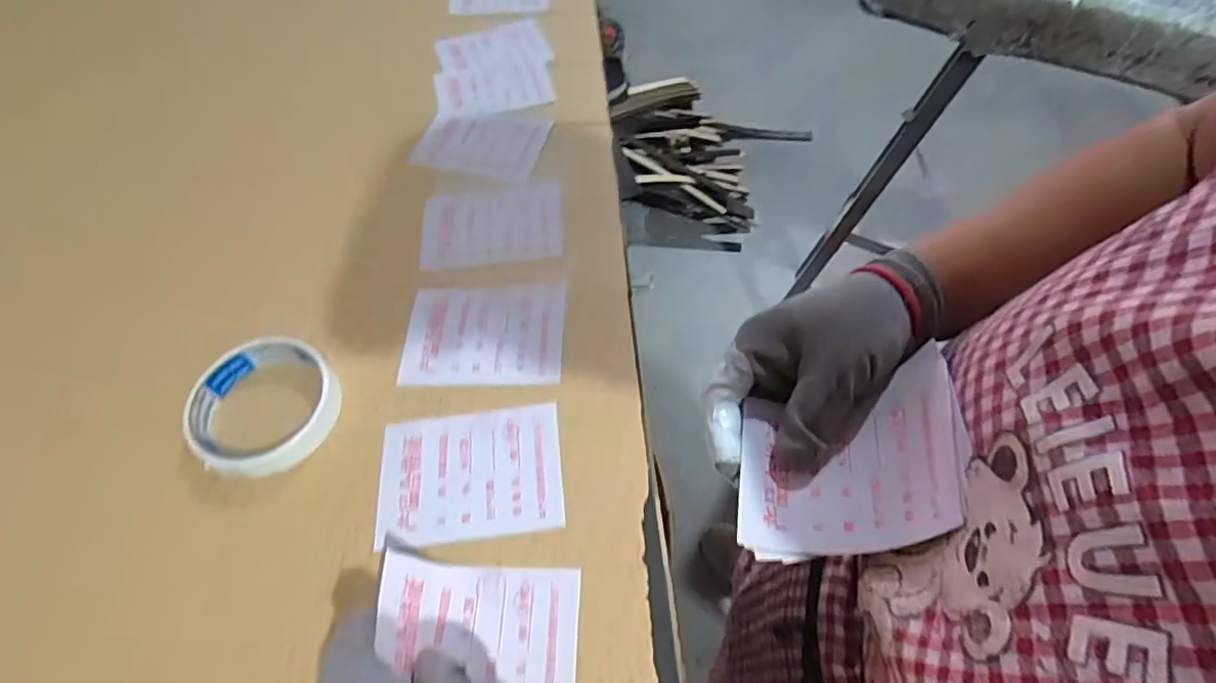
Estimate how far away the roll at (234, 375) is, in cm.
37.5
